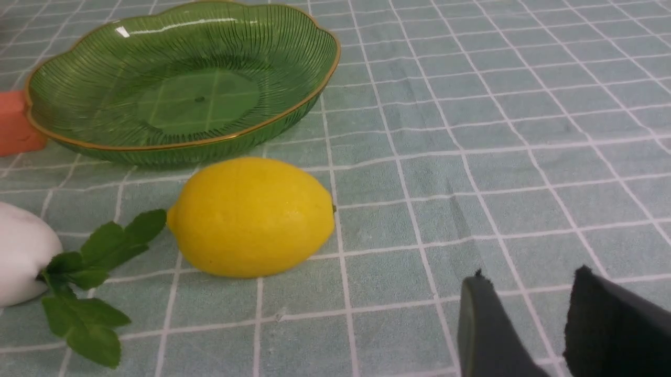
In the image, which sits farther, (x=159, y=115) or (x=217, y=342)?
(x=159, y=115)

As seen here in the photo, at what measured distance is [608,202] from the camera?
301mm

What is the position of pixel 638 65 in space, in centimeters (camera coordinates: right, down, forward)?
(26.0, -11.7, 42.4)

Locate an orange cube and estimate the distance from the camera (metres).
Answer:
[14, 130], 0.362 metres

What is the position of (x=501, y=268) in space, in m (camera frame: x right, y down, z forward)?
(0.087, 0.040, 0.266)

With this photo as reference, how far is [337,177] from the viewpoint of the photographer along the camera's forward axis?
1.090ft

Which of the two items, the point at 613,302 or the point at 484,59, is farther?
the point at 484,59

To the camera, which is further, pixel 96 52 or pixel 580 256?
pixel 96 52

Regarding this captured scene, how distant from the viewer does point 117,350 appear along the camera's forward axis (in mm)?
232

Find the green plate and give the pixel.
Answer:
(178,142)

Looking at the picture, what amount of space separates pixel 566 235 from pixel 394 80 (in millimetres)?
212

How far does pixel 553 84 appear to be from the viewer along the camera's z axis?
40.9 centimetres

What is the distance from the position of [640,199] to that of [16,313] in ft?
1.23

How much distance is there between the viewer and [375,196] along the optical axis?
31.5 cm

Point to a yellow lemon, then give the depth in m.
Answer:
[251, 217], 0.234 m

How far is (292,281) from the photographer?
0.875ft

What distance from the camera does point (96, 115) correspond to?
0.40 m

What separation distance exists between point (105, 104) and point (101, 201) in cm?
12.9

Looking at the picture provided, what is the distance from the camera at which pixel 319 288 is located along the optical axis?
0.26m

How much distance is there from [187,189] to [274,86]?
20.3cm
